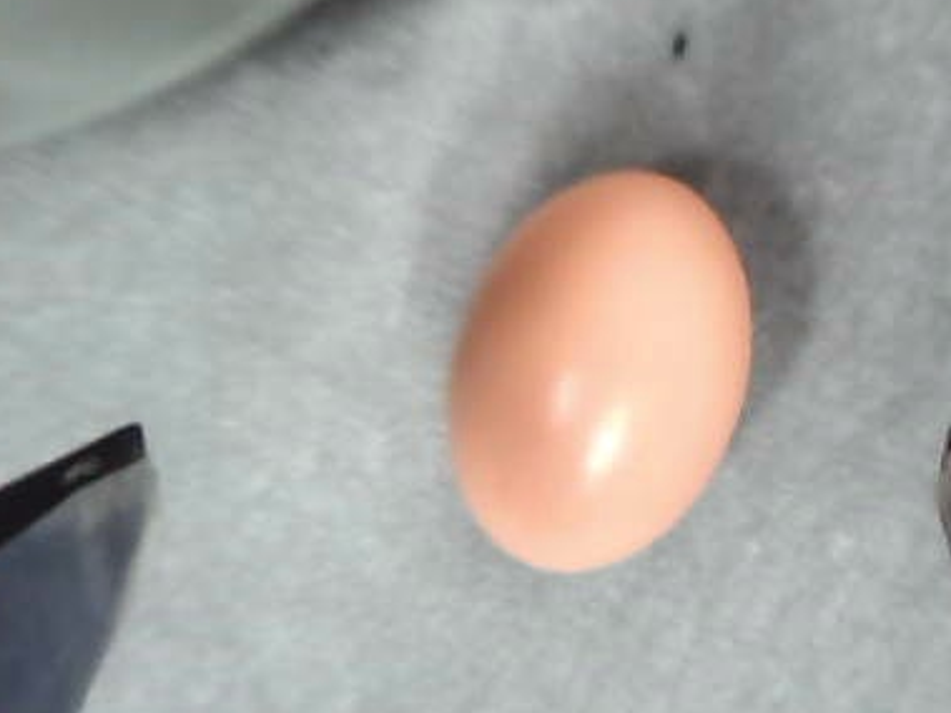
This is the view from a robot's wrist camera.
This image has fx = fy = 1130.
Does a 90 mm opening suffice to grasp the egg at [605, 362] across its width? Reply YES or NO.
YES

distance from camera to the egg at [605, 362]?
0.159 m

